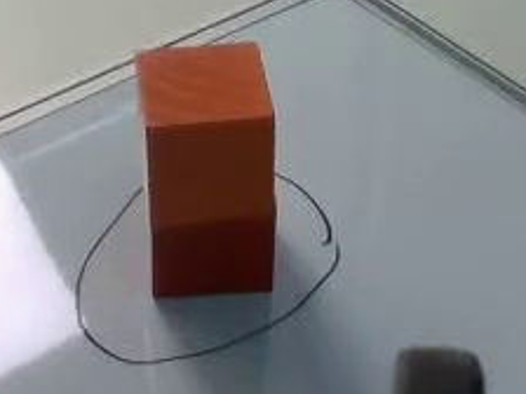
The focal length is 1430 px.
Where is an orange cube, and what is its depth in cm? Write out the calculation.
Location: (203, 97)
Opposite edges: (148, 174), (272, 166)
Size in pixels = sqrt((272 - 148)^2 + (174 - 166)^2) = 124 px
True size: about 4.8 cm
Depth = focal length * true size / size in pixels = 1430 * 4.8 / 124 = 55.4 cm
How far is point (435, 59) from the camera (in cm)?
75.5
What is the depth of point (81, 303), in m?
0.592
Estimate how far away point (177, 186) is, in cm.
55.1
